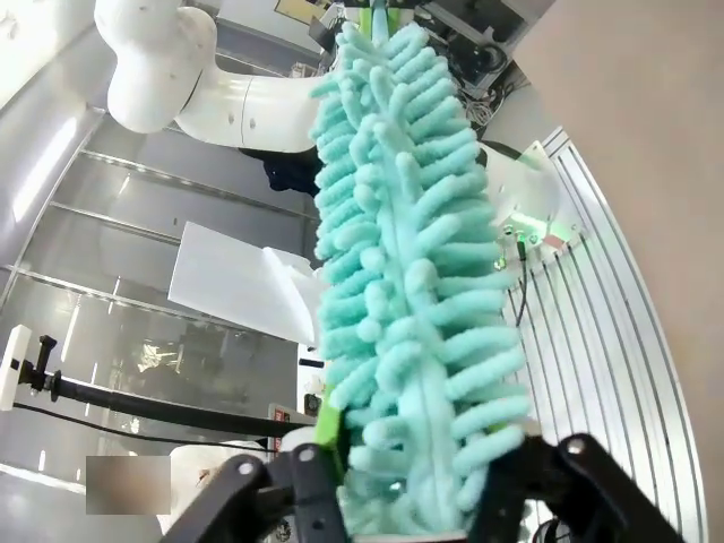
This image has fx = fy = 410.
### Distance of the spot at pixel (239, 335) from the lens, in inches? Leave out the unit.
107.3

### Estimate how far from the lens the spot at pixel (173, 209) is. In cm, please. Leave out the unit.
275.7

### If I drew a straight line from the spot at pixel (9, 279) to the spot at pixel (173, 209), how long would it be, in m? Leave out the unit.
1.290

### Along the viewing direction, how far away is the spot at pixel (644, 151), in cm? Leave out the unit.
36.0

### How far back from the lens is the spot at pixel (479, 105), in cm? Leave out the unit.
196.8

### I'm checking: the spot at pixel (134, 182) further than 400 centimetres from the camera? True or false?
false

